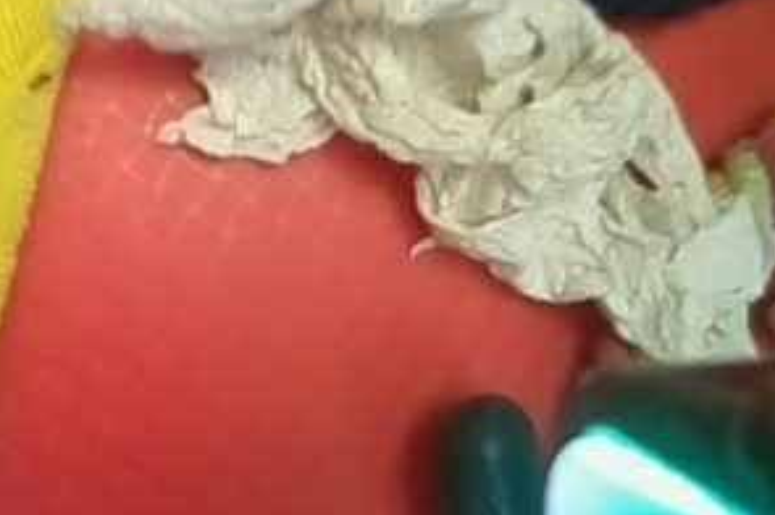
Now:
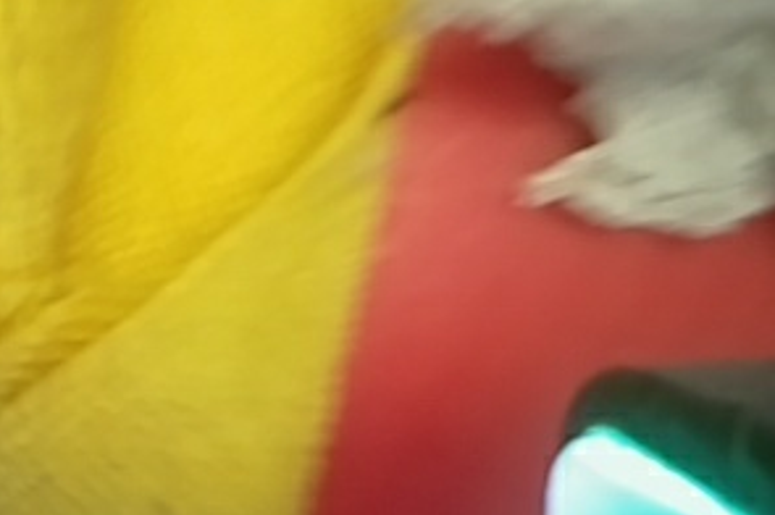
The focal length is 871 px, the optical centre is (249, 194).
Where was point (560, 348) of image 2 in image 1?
[187, 234]
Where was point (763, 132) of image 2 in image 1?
[315, 93]
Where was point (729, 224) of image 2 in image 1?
[296, 154]
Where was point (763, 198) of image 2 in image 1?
[316, 137]
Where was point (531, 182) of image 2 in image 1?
[168, 126]
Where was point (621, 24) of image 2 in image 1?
[182, 26]
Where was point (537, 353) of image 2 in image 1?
[171, 237]
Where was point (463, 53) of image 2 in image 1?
[124, 41]
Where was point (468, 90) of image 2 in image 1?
[127, 66]
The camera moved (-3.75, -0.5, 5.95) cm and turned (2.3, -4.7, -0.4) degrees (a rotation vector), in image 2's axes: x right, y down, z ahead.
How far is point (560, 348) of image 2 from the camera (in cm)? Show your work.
Same point in image 1: (187, 234)
Lens distortion: small
Corrected for the turn = (187, 234) rotated by (-2.3, 4.7, 0.4) degrees = (258, 269)
Disparity in x = 258 - 560 = -302 px
Pixels from centre = 258 - 249 = 9 px
Depth = (focal length * move right - pixels from centre * move ahead) / disparity = (871 * (-3.75) - 9 * 5.95) / (-302) = (-3266.25 - 53.55) / (-302) = -3319.8 / (-302) = 11.0 cm
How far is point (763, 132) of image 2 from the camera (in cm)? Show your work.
Same point in image 1: (315, 93)
Lens distortion: too large to triangulate
Depth by eye ≈ 10.3 cm
